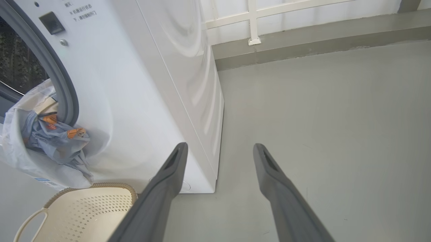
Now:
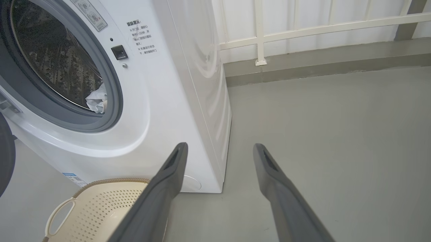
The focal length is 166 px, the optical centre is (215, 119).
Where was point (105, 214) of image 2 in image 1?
[86, 221]
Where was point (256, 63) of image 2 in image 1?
[249, 42]
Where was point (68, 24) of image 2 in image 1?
out of view
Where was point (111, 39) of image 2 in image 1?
[36, 4]
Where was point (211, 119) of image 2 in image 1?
[197, 110]
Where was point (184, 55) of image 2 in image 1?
[146, 22]
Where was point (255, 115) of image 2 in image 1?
[249, 101]
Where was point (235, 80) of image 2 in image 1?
[226, 62]
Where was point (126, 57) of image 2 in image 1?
[62, 29]
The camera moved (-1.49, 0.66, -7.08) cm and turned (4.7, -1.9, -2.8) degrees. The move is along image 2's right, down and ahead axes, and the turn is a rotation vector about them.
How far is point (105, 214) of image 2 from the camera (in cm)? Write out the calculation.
In image 1: (86, 221)
Lens distortion: too large to triangulate
Depth by eye ≈ 49.5 cm
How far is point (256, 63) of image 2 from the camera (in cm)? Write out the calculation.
In image 1: (249, 42)
Lens distortion: small
Without the rotation = (249, 42) rotated by (-4.7, 1.9, 2.8) degrees = (257, 59)
Parallax in y = 59 - 63 = -4 px, too small to triangulate
Depth by eye ≈ 85.0 cm
